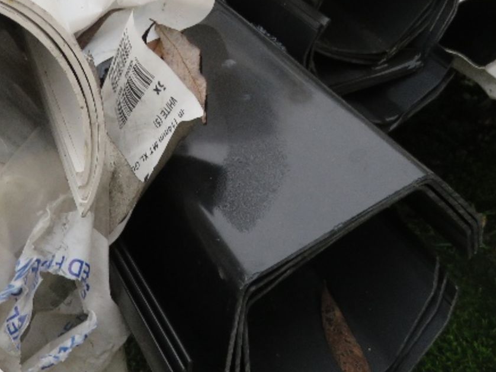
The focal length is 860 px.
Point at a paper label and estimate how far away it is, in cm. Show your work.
Pixel: (143, 102)
Edge pixels: (131, 15), (148, 176)
Size in pixels = sqrt((148 - 131)**2 + (176 - 15)**2) = 162 px
Real size ~ 6.1 cm
Depth = focal length * real size / size in pixels = 860 * 6.1 / 162 = 32.4 cm
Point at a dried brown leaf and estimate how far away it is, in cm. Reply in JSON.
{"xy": [348, 352], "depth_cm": 34.0}
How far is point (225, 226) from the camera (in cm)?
31.2
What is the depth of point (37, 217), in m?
0.327
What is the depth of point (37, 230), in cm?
32.0
